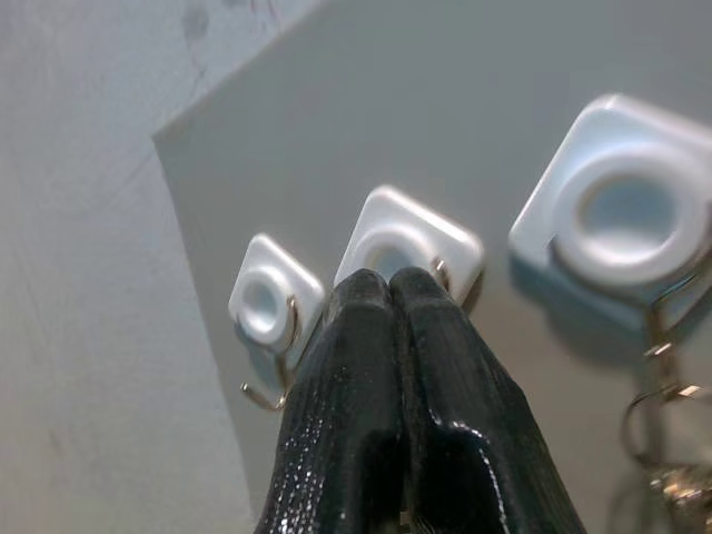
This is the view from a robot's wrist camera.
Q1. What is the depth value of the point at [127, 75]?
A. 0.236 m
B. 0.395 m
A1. A

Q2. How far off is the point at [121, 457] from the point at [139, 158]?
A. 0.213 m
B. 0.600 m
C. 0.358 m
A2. A

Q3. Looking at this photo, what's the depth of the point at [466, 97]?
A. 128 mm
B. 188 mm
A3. A

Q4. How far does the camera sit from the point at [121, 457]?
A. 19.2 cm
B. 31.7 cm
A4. B

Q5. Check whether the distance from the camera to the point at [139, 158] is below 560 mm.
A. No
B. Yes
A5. B

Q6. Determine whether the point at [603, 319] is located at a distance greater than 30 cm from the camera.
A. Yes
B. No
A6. B

